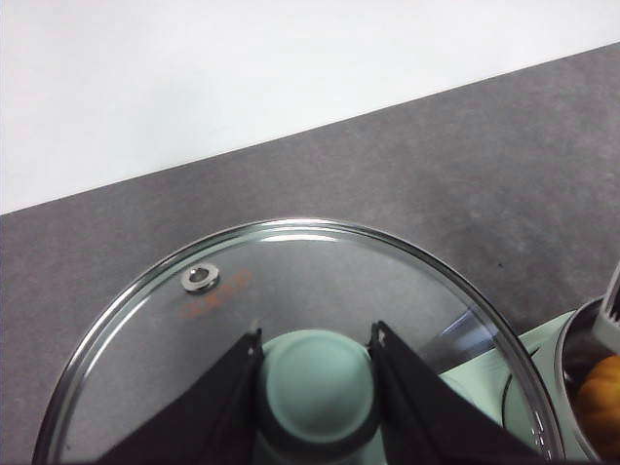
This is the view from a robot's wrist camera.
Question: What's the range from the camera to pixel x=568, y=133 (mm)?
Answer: 633

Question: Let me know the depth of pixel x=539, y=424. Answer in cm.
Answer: 14.1

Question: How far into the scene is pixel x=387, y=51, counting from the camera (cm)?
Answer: 57.6

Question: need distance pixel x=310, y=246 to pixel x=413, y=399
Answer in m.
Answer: 0.097

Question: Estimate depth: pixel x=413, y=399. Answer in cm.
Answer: 8.2

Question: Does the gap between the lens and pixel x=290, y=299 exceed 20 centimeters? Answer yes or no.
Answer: no

